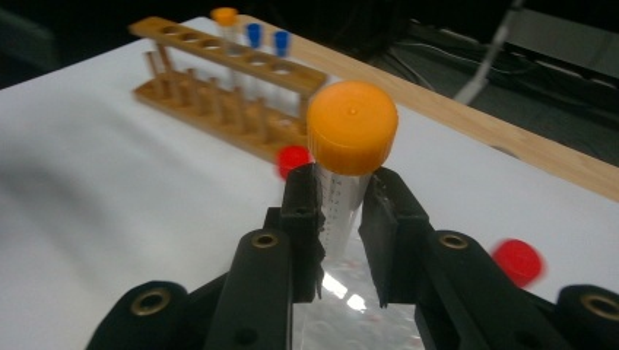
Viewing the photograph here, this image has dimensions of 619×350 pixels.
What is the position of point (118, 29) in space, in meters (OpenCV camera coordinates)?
(-0.515, -0.398, 0.855)

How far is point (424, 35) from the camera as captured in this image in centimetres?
195.8

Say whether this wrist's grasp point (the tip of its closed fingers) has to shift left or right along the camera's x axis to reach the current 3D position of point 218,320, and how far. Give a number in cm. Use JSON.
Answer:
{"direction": "left", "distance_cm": 2.3}

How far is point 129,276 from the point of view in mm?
256

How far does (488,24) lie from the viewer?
1.826 metres

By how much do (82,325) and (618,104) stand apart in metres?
2.169

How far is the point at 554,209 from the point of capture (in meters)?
0.324

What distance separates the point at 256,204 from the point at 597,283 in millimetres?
310

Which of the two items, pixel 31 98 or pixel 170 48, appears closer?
pixel 31 98

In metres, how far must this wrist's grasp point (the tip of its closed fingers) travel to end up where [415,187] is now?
0.246

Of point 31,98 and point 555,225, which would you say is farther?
point 31,98

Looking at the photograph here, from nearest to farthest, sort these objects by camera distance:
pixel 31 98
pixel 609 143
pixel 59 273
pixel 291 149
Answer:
pixel 291 149 < pixel 59 273 < pixel 31 98 < pixel 609 143

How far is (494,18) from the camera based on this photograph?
70.60 inches

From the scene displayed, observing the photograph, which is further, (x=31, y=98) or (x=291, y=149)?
(x=31, y=98)

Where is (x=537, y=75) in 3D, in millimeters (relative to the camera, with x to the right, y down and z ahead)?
(1234, -542, 1688)

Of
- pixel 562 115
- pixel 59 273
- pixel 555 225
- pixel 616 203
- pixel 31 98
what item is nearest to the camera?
pixel 59 273

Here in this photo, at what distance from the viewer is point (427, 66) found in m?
1.732

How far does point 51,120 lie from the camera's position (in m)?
0.374

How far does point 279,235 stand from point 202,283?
21.3cm

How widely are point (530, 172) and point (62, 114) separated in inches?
21.92

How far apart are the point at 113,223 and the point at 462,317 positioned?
1.019ft

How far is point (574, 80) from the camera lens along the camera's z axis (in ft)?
5.467

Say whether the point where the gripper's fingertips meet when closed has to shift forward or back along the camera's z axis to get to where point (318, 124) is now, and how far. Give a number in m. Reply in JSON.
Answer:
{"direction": "back", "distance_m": 0.053}

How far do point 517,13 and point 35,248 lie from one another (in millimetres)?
1729

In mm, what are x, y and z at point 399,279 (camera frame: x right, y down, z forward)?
(23, 26, 80)

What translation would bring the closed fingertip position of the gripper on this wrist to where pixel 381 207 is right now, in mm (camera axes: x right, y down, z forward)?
(10, 0, -30)

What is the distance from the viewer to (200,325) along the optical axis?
0.210 feet
